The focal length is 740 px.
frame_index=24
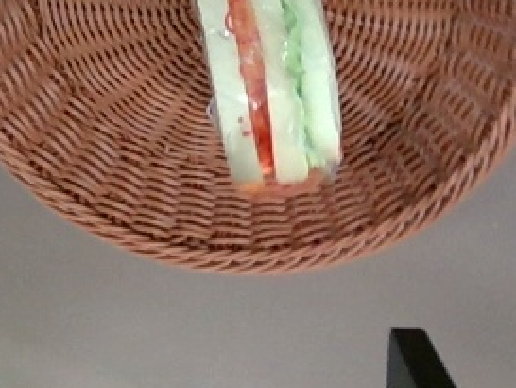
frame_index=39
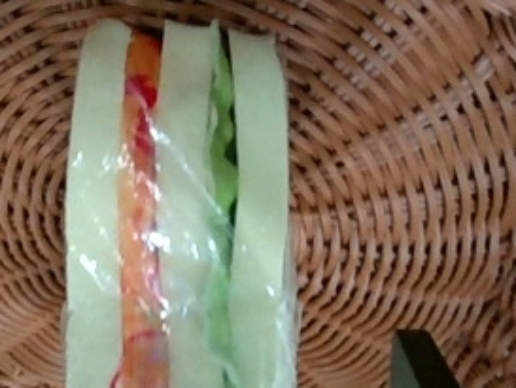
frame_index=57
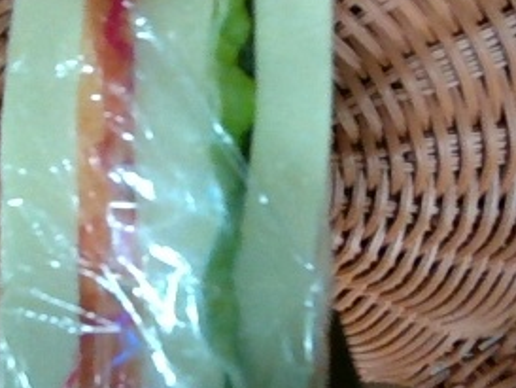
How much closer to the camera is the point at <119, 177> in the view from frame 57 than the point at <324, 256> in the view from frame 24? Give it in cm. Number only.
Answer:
30.0
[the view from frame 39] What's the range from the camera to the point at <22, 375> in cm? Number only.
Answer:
28.5
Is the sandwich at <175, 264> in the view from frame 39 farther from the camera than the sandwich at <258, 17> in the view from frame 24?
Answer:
no
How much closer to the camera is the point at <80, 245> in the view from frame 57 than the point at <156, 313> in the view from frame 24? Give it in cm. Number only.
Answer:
40.5
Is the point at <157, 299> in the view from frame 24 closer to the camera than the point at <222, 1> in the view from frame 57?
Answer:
no
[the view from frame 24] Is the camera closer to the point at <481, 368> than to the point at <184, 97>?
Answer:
no
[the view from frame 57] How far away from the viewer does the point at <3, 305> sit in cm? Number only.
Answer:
10.6
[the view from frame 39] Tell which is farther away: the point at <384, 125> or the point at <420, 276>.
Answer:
point at <420, 276>
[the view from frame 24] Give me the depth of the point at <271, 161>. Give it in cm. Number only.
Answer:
29.5
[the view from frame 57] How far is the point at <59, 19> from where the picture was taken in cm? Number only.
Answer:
10.4
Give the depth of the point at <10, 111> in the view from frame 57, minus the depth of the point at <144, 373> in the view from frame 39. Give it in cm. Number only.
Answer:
-5.8
